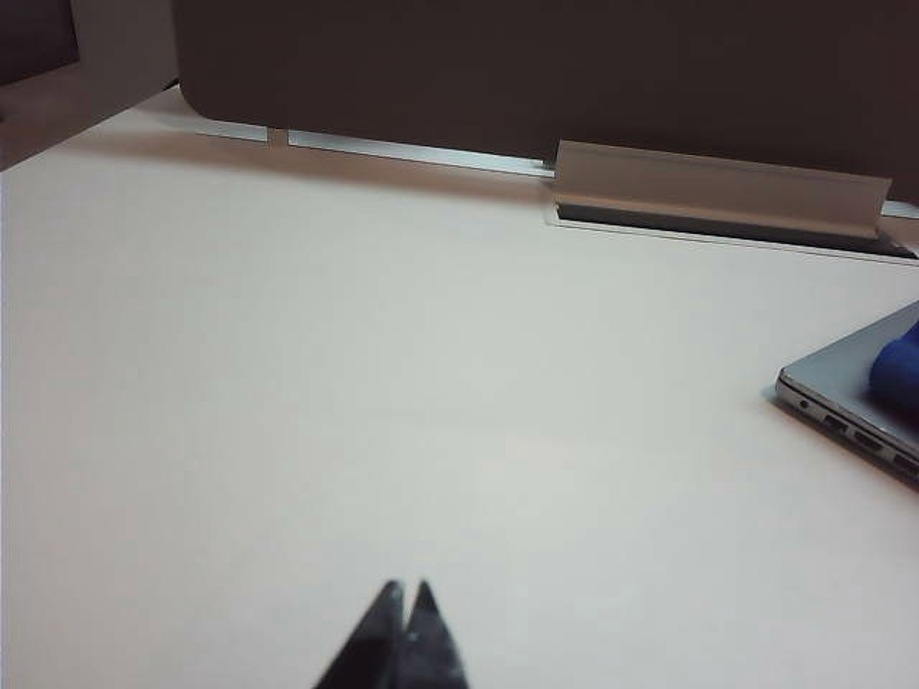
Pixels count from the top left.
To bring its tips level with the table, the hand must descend 14.3 centimeters.
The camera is 22.5 centimeters above the table.
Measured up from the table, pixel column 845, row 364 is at 2.0 centimeters.
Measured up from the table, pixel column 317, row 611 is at 0.0 centimeters.
